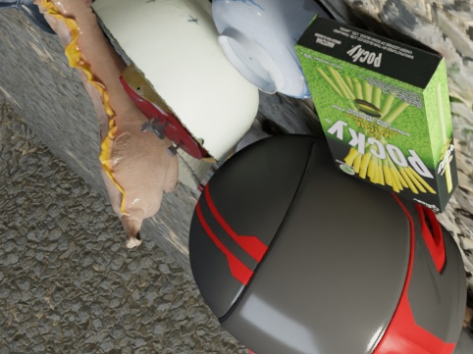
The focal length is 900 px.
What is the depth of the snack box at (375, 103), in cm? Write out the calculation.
Edge pixels: (316, 17), (443, 210)
Actual size ≈ 14.2 cm
Apparent size = √((443 - 316)² + (210 - 17)²) = 231 px
Depth = focal length × actual size / apparent size = 900 × 14.2 / 231 = 55.3 cm
